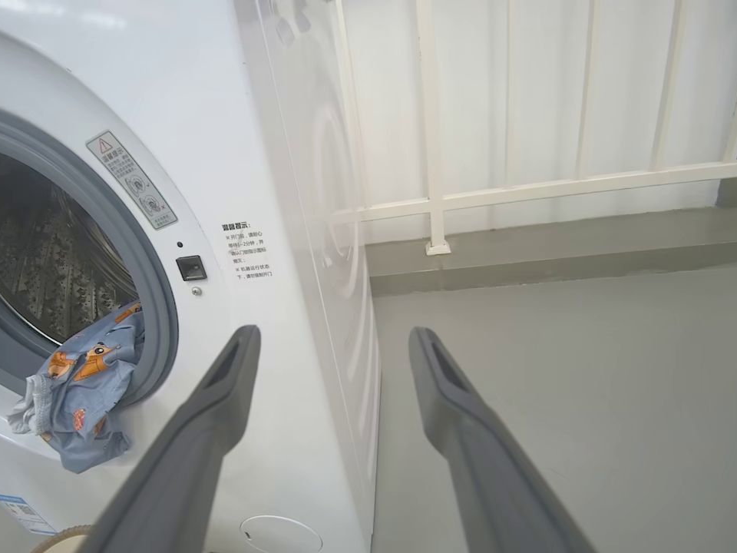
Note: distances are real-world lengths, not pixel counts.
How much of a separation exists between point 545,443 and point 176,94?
709 millimetres

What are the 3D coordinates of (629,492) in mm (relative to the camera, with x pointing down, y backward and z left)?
(305, -559, -366)

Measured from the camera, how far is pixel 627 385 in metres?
0.736

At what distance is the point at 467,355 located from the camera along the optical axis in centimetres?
87.1

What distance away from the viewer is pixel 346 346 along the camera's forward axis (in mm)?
454

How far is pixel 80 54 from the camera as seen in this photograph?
219 mm

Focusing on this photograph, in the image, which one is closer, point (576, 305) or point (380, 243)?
point (576, 305)

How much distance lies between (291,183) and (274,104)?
5.8 centimetres

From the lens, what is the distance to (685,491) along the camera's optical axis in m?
0.548

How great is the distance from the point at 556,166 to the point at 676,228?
14.63 inches

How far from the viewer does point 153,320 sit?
13.26 inches

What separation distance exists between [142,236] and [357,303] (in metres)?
0.328

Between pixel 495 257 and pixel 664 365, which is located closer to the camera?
pixel 664 365

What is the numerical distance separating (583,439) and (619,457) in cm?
5.2

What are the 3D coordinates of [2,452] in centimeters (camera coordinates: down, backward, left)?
(23.9, -43.5, 49.2)

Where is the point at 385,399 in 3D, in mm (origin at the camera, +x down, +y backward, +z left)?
(248, -767, -33)

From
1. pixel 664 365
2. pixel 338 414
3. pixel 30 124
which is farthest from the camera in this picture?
pixel 664 365

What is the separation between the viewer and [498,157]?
1.058m

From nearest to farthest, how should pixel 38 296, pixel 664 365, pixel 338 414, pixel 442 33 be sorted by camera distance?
pixel 338 414 < pixel 38 296 < pixel 664 365 < pixel 442 33

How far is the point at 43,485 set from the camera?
1.523ft

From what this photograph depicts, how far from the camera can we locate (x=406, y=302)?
1082 mm

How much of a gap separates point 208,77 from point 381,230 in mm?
969

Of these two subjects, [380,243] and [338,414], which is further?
[380,243]
